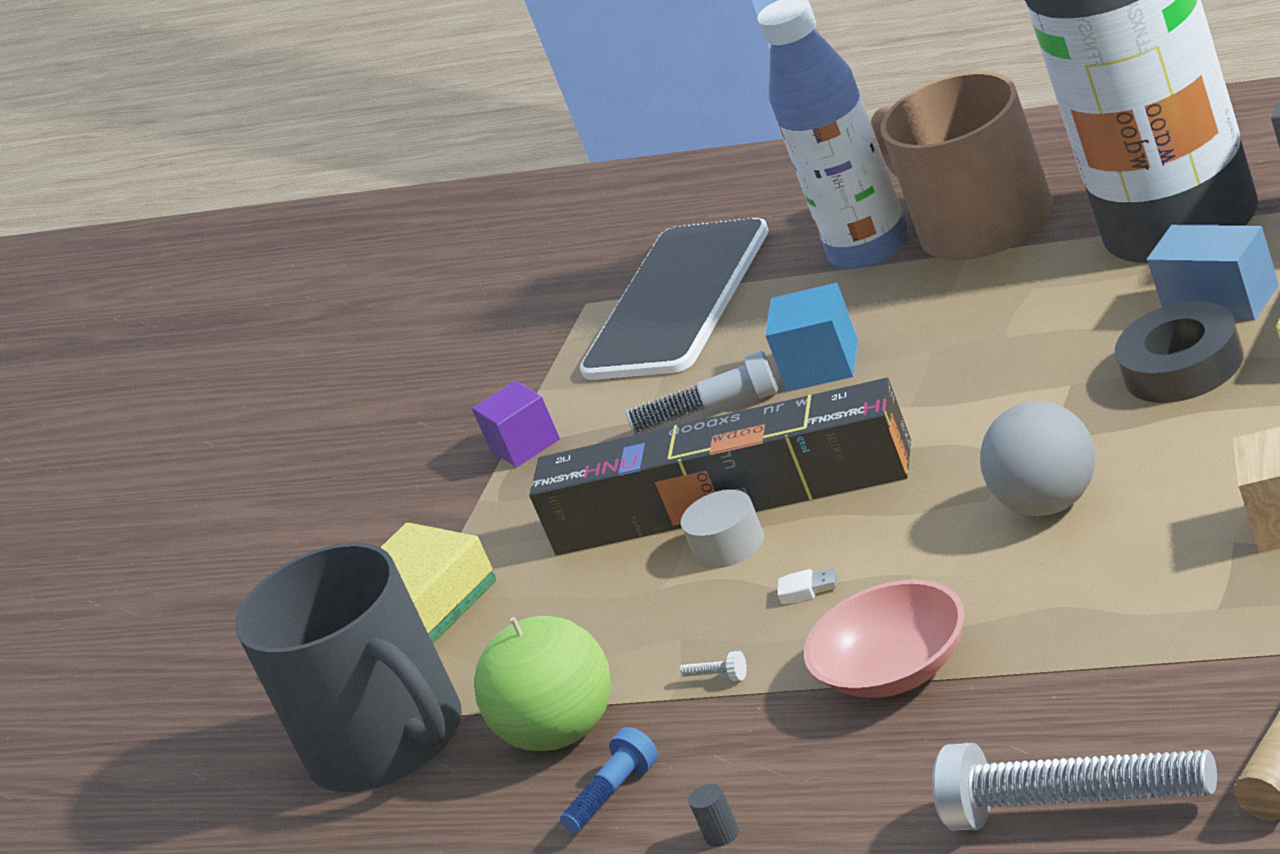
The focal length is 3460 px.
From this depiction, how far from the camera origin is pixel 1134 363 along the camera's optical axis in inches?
69.59

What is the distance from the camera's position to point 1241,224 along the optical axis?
1.88 meters

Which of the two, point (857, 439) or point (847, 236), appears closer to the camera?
point (857, 439)

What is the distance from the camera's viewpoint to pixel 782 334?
1878 millimetres

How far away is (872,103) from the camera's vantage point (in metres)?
3.57

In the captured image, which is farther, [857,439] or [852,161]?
[852,161]

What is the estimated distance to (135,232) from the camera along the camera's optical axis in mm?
2367

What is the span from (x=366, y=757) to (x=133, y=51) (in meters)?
2.79

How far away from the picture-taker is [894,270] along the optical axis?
1.97 m

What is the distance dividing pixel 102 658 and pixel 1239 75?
68.74 inches

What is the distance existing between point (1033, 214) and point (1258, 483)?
1.214 feet

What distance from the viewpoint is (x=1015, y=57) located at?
3544 millimetres

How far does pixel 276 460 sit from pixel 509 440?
0.18m

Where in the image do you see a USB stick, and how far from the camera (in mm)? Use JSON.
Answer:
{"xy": [805, 585], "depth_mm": 1726}

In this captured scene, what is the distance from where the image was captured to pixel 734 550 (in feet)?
5.82

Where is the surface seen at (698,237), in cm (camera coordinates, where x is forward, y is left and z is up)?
(206.3, -3.5, 11.3)

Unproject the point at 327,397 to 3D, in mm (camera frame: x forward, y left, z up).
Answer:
(2078, 188, 18)

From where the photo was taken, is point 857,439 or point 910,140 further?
point 910,140
